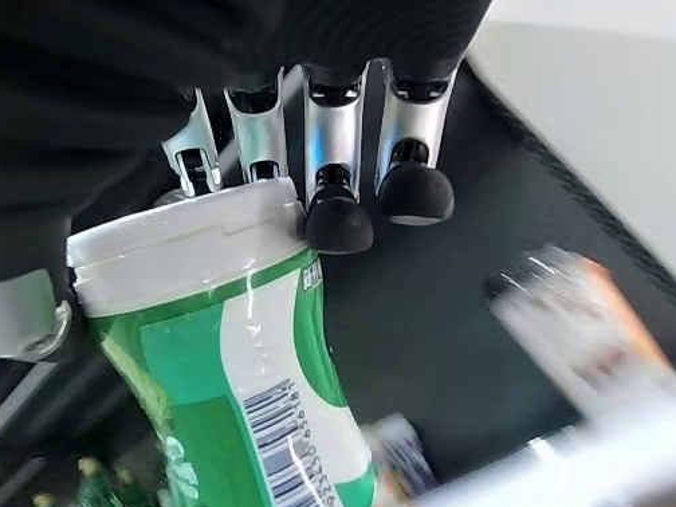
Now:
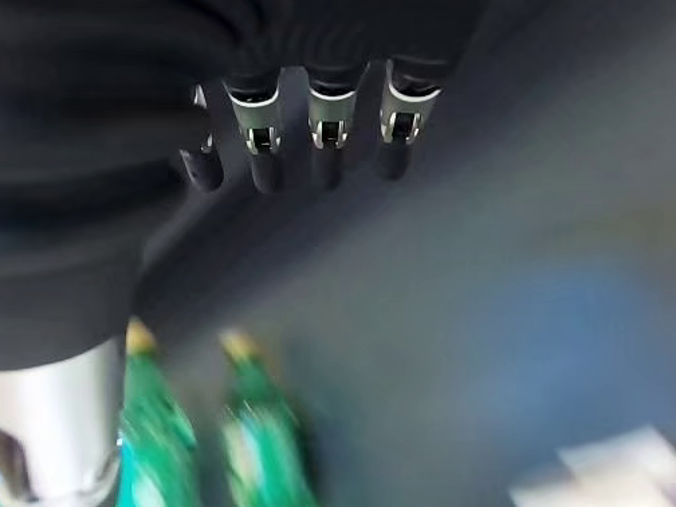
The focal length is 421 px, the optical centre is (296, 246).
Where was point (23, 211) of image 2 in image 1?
on the gripper
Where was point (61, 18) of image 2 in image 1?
on the gripper
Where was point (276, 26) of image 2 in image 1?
on the gripper
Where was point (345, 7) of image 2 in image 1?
on the gripper
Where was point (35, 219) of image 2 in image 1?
on the gripper
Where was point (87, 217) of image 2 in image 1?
on the gripper
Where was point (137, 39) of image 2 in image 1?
on the gripper
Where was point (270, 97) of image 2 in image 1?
on the gripper
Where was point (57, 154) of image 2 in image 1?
on the gripper
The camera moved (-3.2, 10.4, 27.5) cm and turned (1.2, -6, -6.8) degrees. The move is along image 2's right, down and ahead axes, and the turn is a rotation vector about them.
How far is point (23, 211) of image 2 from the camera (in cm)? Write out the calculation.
Same point in image 1: it moves with the camera, so can't triangulate
Depth by eye ≈ 6.0 cm
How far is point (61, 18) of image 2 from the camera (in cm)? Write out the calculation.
Same point in image 1: it moves with the camera, so can't triangulate
Depth by eye ≈ 4.4 cm
